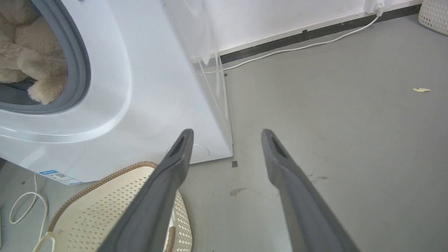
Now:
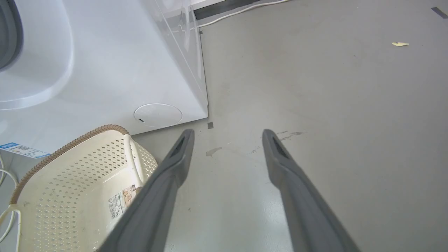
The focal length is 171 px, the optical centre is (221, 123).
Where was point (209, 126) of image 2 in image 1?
[233, 165]
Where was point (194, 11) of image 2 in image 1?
[221, 56]
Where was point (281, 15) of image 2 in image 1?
[301, 61]
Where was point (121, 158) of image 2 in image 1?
hidden
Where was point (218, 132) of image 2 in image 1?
[243, 171]
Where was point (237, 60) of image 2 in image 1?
[260, 101]
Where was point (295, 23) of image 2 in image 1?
[315, 69]
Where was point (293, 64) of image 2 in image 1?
[315, 107]
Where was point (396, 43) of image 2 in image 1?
[417, 89]
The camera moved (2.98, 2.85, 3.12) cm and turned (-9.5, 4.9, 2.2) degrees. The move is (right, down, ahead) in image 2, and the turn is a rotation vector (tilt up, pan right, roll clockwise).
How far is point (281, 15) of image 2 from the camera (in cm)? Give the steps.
In image 1: (301, 61)
Lens distortion: small
Without the rotation = (301, 61) rotated by (9.5, -4.9, -2.2) degrees = (286, 27)
Disparity in y = 27 - 15 = 12 px
Pixels from centre = 27 - 123 = -96 px
Depth = (focal length * move down - pixels from centre * move ahead) / disparity = (171 * 2.85 - (-96) * 3.12) / 12 = (487.35 - (-299.52)) / 12 = 786.87 / 12 = 65.6 cm
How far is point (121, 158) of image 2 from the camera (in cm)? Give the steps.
In image 1: hidden, so can't triangulate
Depth by eye: about 45.3 cm
